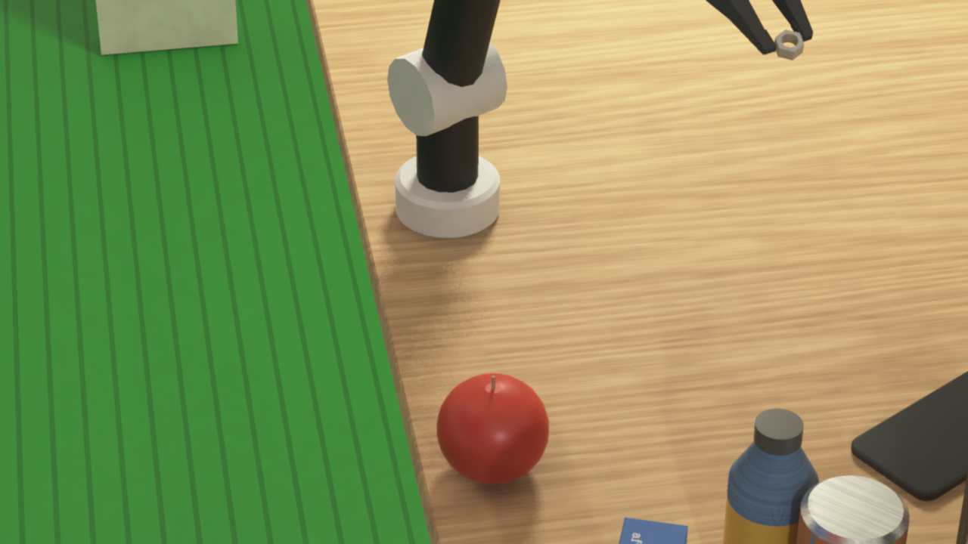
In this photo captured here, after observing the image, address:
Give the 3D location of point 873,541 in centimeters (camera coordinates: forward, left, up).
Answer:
(144.7, -23.3, -16.1)

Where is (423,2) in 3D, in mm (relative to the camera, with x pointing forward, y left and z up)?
(2204, 56, 246)

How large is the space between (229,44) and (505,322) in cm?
179.2

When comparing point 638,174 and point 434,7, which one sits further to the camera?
point 638,174

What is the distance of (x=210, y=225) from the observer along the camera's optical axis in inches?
124.54

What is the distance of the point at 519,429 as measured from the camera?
162.8cm

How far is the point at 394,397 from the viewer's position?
288.0 cm

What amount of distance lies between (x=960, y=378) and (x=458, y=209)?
0.408 meters

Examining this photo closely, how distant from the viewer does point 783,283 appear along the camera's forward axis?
1.859m

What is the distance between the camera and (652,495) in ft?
5.449

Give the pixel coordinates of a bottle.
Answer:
[768,483]

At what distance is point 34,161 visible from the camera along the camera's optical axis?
10.771ft

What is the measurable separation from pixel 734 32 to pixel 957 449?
1.942 feet

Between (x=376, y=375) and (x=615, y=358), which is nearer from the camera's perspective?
(x=615, y=358)

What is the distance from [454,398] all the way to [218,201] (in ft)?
5.278

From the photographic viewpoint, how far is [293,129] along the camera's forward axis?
335.1cm

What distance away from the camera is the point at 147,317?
300.2 centimetres

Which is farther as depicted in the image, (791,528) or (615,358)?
(615,358)
